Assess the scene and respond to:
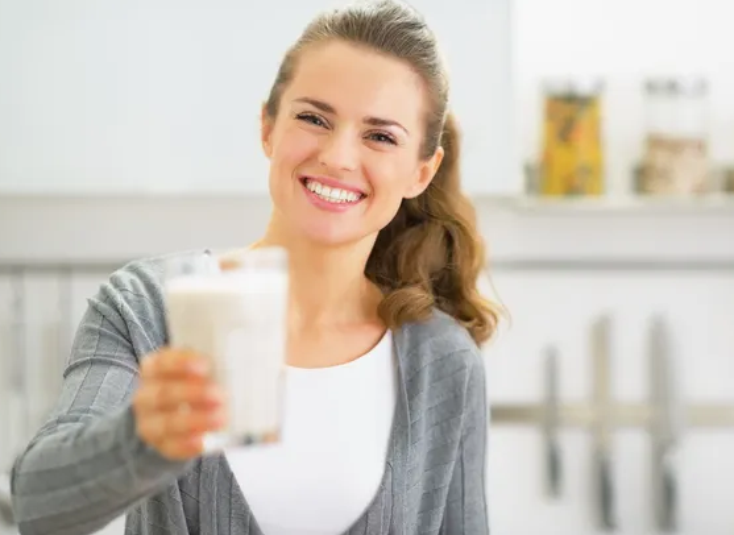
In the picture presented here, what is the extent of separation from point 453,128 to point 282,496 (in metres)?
0.51

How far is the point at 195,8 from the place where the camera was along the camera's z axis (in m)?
2.01

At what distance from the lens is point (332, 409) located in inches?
55.5

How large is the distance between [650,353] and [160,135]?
1.02 m

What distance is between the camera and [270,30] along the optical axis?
6.59 feet

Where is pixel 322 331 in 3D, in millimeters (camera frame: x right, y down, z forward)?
(-55, 79, 1455)

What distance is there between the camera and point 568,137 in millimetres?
2095

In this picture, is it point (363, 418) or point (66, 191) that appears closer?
point (363, 418)

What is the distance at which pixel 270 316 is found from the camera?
0.84 metres

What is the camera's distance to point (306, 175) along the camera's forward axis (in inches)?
50.1

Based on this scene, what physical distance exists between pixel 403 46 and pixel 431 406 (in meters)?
0.44

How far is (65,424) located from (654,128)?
1.38 metres

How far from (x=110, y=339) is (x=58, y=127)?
0.92m

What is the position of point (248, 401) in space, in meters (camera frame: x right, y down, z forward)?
(-0.08, 0.09, 0.82)

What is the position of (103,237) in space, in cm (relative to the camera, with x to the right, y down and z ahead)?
(-51, -6, 228)

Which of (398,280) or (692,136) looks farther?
(692,136)

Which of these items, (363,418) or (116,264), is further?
(116,264)

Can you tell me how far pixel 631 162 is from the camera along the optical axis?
2.26 meters

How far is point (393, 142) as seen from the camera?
132 centimetres

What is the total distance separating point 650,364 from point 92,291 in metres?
1.09

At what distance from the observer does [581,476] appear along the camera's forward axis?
7.59 feet
